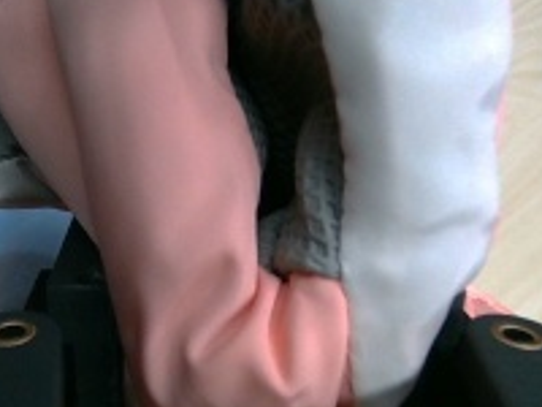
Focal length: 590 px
What depth would a depth sensor at the camera report for the point at column 529, row 348? The camera is separated from the point at column 529, row 348 by 77 millimetres.
Estimate the distance that separates the folded glove @ column 239, row 147 and the point at column 153, row 99. The segment joining the folded glove @ column 239, row 147 and the point at column 153, row 99 has a length of 12 millimetres.
Checking: how far is the point at column 115, row 131 from the point at column 529, row 348? Straight-line distance, the point at column 115, row 131 to the point at column 529, row 348: 56 millimetres.
Which is further into the scene, the point at column 529, row 147 or the point at column 418, row 383? Ranking the point at column 529, row 147 and the point at column 418, row 383 by depth, the farther comes out as the point at column 529, row 147.
How far is the point at column 291, row 188 to the point at column 437, row 204? Straight-line distance, the point at column 291, row 188 to the point at column 437, row 204: 18 millimetres.
